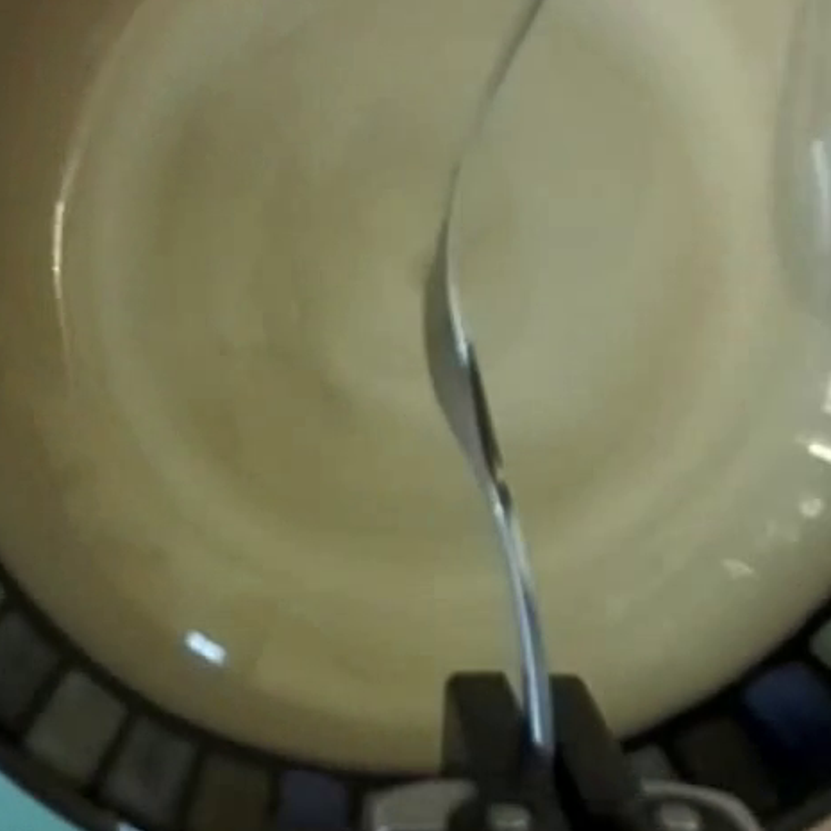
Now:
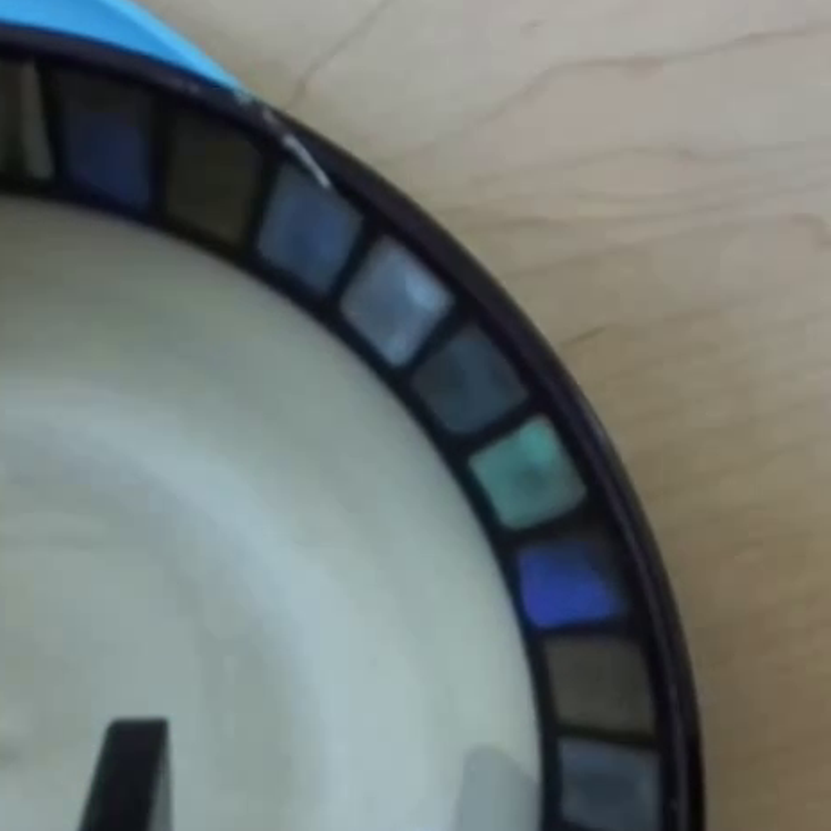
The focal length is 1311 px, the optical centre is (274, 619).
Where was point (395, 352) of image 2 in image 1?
out of view
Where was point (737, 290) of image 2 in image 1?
out of view
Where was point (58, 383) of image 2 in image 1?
out of view
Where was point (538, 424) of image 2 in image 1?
out of view
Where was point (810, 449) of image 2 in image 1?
out of view
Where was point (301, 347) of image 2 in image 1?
out of view
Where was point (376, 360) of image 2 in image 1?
out of view
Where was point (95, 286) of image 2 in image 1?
out of view
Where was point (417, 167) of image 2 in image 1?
out of view
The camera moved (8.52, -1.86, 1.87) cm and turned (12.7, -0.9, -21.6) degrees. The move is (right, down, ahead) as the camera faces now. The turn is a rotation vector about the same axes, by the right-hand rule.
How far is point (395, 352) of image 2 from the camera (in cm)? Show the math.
Same point in image 1: out of view, so can't triangulate
Estimated depth ≈ 17.1 cm
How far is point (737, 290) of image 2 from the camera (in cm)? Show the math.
Same point in image 1: out of view, so can't triangulate
Estimated depth ≈ 21.1 cm
